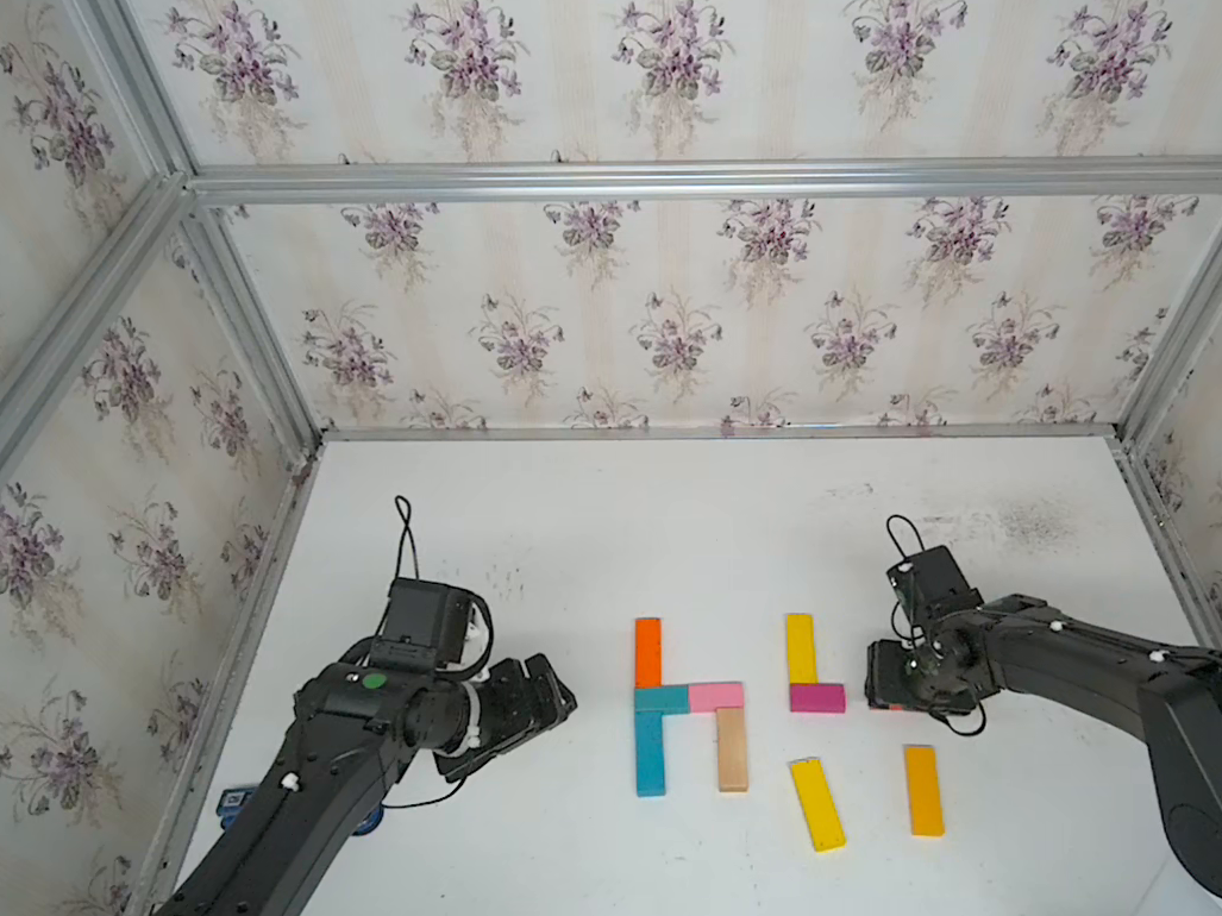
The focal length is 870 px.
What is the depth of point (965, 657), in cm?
71.3
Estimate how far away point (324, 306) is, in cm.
110.5
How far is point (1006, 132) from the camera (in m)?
0.962
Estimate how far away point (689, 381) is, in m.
1.212
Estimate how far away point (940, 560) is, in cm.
79.6
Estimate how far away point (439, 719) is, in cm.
63.1
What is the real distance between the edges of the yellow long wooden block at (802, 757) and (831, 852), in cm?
9.6
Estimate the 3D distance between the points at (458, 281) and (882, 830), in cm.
80.9
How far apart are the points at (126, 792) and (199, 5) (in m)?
0.776
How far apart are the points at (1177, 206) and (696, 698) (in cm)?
80.3
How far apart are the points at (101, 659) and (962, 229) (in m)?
1.048
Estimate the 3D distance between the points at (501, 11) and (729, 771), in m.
0.800
